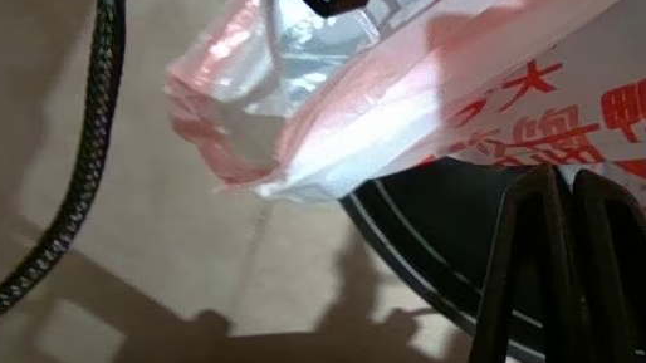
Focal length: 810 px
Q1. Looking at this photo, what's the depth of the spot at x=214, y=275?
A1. 68.1 cm.

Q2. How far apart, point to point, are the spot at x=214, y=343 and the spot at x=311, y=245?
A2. 13.5 cm.

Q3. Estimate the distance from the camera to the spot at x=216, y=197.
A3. 65.8 cm.

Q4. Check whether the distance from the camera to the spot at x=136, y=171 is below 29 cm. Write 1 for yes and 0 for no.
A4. 0

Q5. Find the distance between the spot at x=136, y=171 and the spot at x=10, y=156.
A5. 11.3 cm.

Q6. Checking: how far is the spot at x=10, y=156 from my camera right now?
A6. 72.2 cm.

